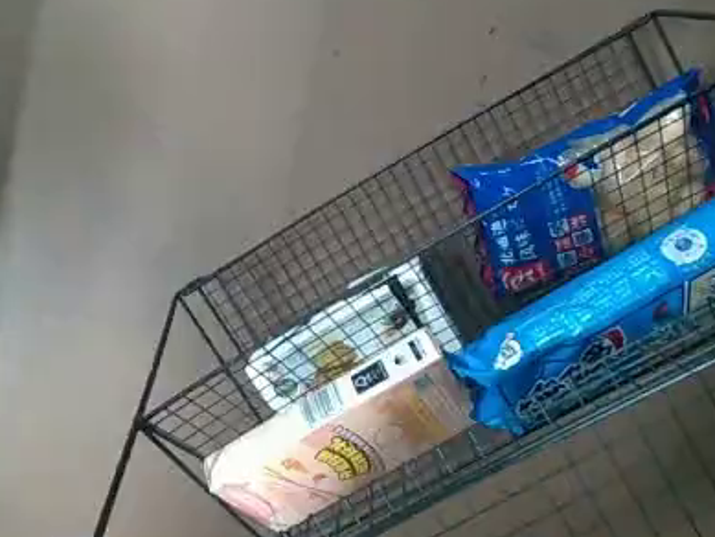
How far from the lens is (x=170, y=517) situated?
0.633m

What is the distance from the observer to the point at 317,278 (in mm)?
591

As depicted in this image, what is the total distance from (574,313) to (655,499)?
0.318 meters

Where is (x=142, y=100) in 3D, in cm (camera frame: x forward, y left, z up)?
(57.8, 17.4, 13.6)

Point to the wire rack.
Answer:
[179,298]

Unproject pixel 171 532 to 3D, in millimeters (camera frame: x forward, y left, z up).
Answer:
(635, 169, -241)

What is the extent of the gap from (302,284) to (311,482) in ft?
0.667

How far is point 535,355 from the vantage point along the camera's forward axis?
0.386 metres

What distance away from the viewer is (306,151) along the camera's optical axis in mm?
578

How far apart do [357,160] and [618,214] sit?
204 millimetres

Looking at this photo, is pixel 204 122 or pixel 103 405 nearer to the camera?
pixel 204 122

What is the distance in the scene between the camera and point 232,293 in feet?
1.955

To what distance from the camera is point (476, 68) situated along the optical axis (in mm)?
563

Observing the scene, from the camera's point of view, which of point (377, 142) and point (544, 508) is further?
point (544, 508)

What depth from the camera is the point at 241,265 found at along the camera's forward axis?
59.2cm

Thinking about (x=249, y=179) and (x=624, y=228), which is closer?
(x=624, y=228)

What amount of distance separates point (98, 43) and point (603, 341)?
44.6cm

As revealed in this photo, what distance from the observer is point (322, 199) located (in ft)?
1.914
